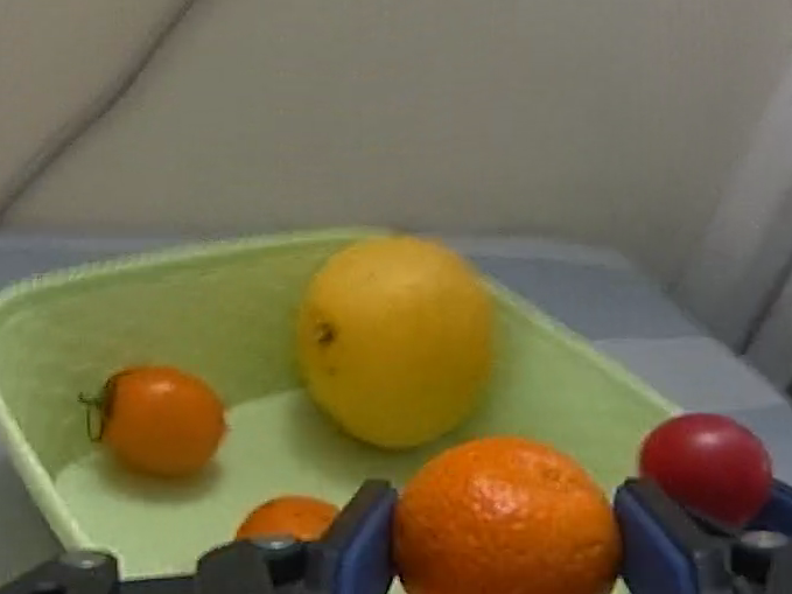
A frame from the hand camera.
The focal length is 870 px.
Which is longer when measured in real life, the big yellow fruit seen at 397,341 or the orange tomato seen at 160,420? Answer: the big yellow fruit
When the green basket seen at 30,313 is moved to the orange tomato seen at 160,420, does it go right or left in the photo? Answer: right
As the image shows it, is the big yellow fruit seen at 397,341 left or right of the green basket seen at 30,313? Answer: right
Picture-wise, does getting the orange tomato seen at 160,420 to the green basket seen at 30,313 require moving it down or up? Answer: up
